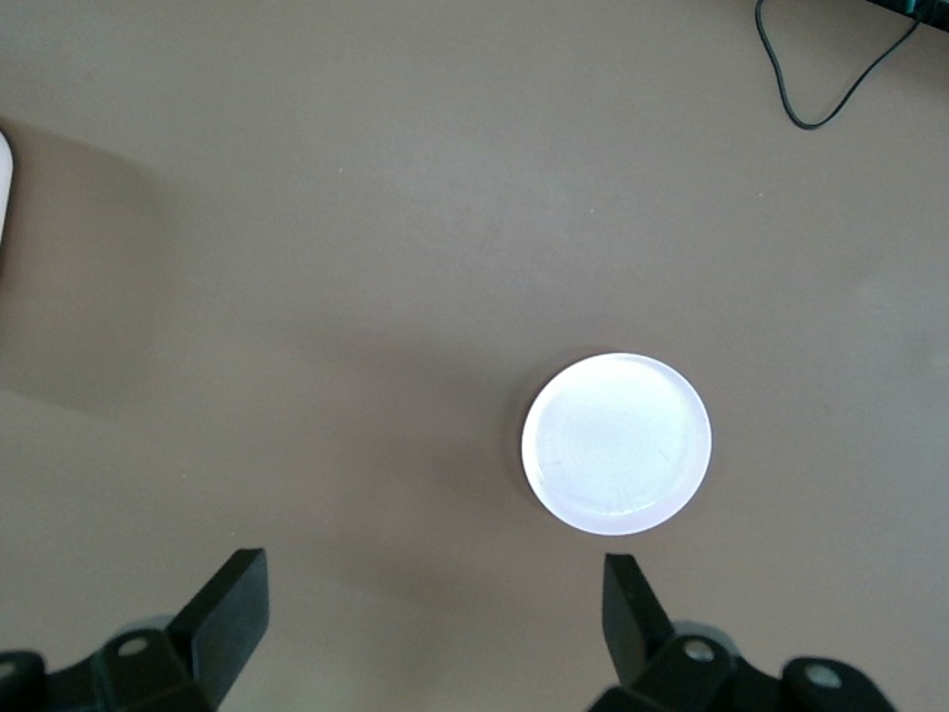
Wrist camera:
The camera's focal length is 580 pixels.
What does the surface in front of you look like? Plain, smooth and greyish-brown
Say whether the arm needs to shift left or right to align with the point @ (617, 442). right
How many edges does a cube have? A cube has 12 edges.
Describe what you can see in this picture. A round white object like a plate or lid sits on a plain greyish-brown surface, with two black gripper fingers at the bottom, a dark cable at the top right and part of a white object at the left edge.
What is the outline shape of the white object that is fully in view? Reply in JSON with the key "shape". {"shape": "circle"}
